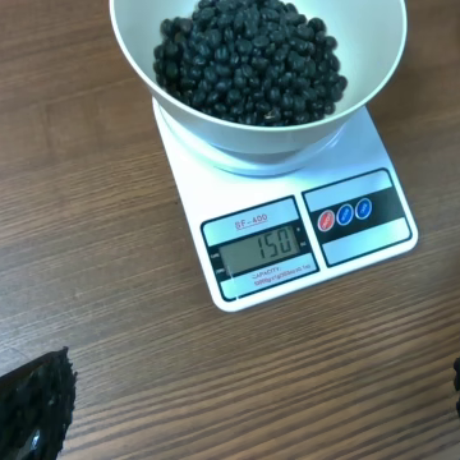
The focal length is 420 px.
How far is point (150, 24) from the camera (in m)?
0.262
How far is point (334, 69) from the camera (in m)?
0.295
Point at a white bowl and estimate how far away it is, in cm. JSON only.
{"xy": [367, 23], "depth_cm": 27.5}
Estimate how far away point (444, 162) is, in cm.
33.5
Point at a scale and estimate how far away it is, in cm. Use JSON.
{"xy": [298, 216], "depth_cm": 28.6}
